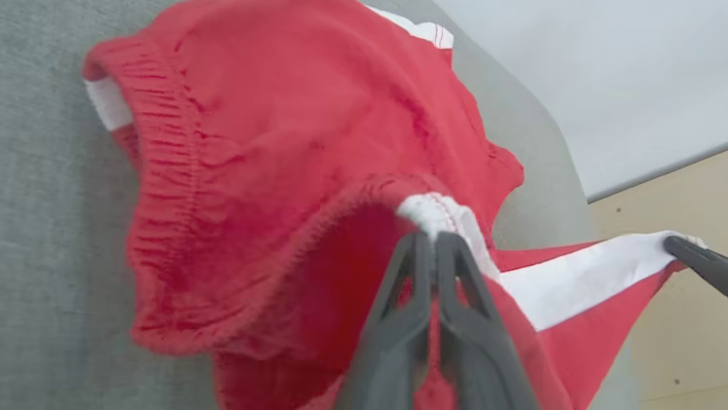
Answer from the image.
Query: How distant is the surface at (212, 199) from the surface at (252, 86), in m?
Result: 0.048 m
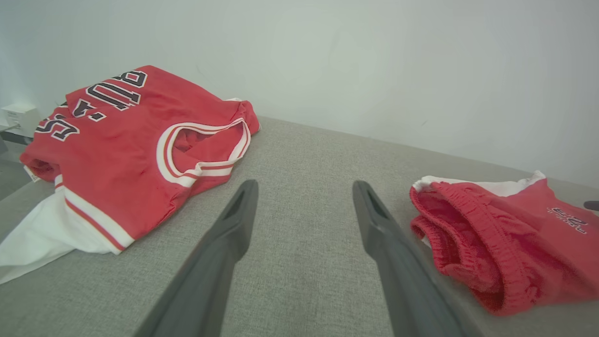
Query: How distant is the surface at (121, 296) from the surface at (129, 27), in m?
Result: 0.652 m
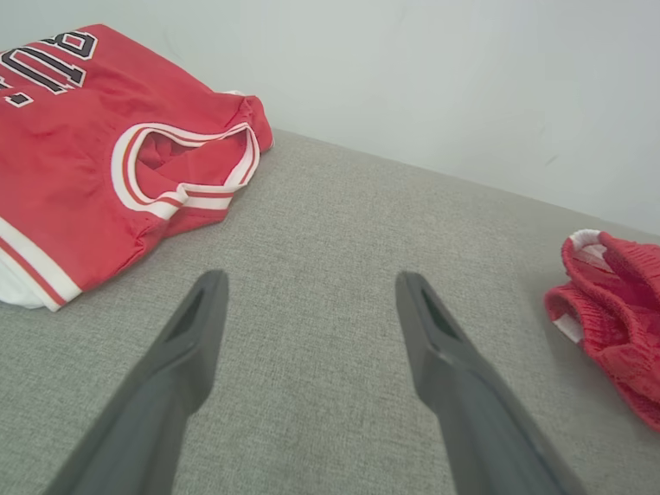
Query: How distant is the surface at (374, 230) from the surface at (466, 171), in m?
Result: 0.392 m
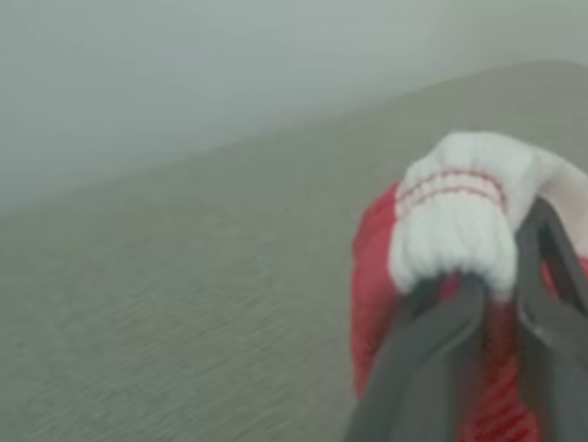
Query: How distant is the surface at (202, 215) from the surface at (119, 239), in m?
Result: 0.045 m
